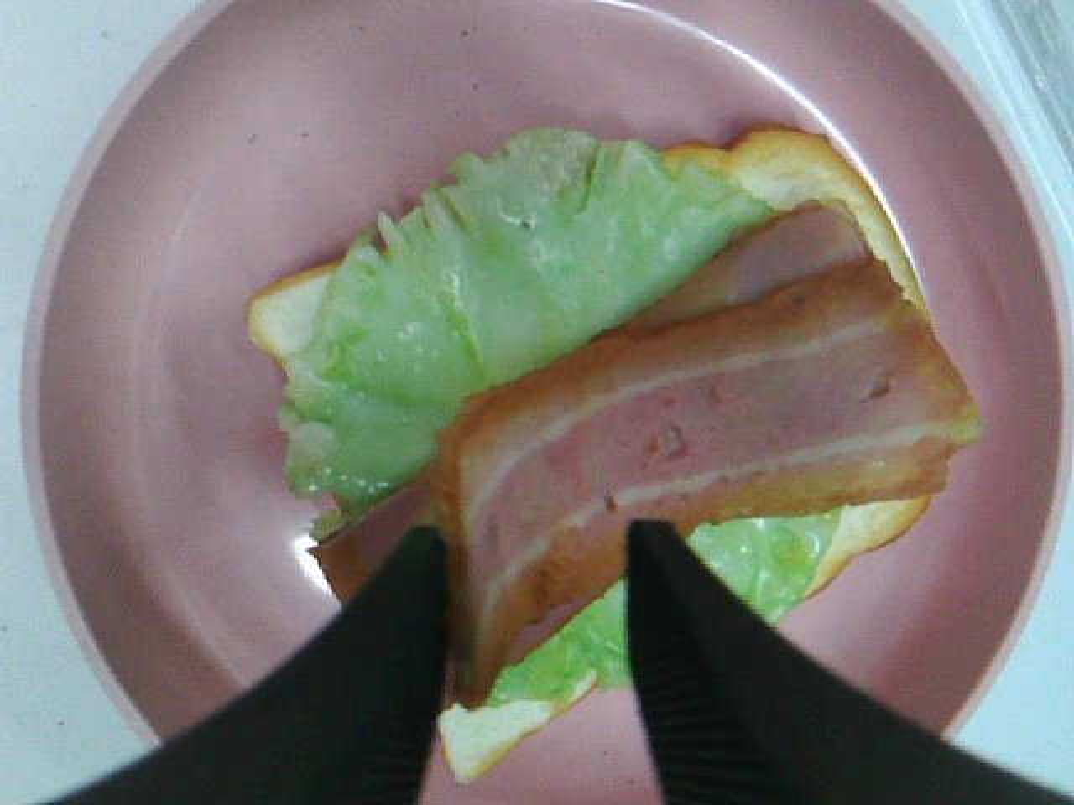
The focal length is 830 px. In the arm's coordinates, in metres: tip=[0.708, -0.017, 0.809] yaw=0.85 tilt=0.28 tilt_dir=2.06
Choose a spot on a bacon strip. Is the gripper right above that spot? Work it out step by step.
Bacon strip: pixel (808, 398)
Spot straight below the gripper: (533, 583)
Error right in the image ~ 0.061 m
Error up in the image ~ 0.022 m
Image right, in the arm's axes = (cos(yaw), sin(yaw)) = (cos(0.85), sin(0.85)) = (0.660, 0.751)
Image up, in the arm's axes = (-sin(yaw), cos(yaw)) = (-0.751, 0.660)
Move = error right * image right + error up * image up = 0.061 * (0.660, 0.751) + 0.022 * (-0.751, 0.660) = (0.024, 0.060) m
Goal = tip + move = (0.708, -0.017) + (0.024, 0.060) = (0.732, 0.043) m
Length of the move = sqrt(0.024**2 + 0.060**2) = 0.065 m
Lined up (within 0.02 m)? 0.065 >= 0.02, so no
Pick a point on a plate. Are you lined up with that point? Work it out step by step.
Plate: pixel (281, 121)
Spot straight below the gripper: (533, 583)
Error right in the image ~ -0.046 m
Error up in the image ~ 0.077 m
Image right, in the arm's axes = (cos(yaw), sin(yaw)) = (cos(0.85), sin(0.85)) = (0.660, 0.751)
Image up, in the arm's axes = (-sin(yaw), cos(yaw)) = (-0.751, 0.660)
Move = error right * image right + error up * image up = -0.046 * (0.660, 0.751) + 0.077 * (-0.751, 0.660) = (-0.088, 0.016) m
Goal = tip + move = (0.708, -0.017) + (-0.088, 0.016) = (0.620, -0.001) m
Length of the move = sqrt((-0.088)**2 + 0.016**2) = 0.089 m
Lined up (within 0.02 m)? 0.089 >= 0.02, so no
